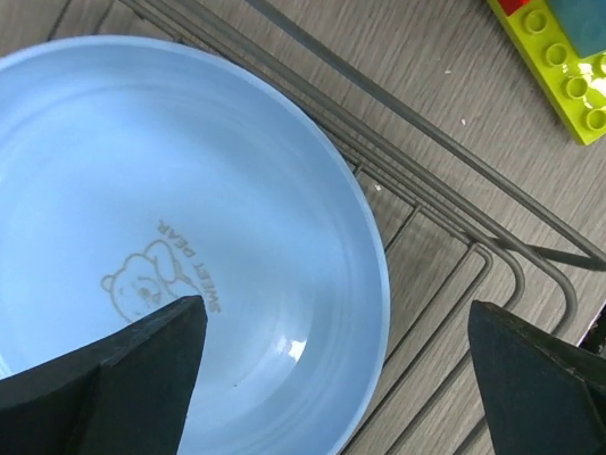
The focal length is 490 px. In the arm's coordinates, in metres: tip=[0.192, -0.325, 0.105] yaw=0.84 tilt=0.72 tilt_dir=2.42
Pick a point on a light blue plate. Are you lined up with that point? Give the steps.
Light blue plate: at (117, 180)
Where the gripper would land, going straight down: (336, 271)
Offset right in the picture ≈ -0.091 m
Offset up in the picture ≈ 0.038 m
Picture right, in the arm's axes = (cos(yaw), sin(yaw)) = (cos(0.84), sin(0.84)) = (0.667, 0.745)
Picture up, in the arm's axes = (-sin(yaw), cos(yaw)) = (-0.745, 0.667)
Move = offset right × picture right + offset up × picture up = -0.091 × (0.667, 0.745) + 0.038 × (-0.745, 0.667) = (-0.089, -0.042) m
Target = tip + move = (0.192, -0.325) + (-0.089, -0.042) = (0.103, -0.367) m
Distance to move = √((-0.089)² + (-0.042)²) = 0.098 m
Lined up (within 0.02 m)? 0.098 ≥ 0.02, so no
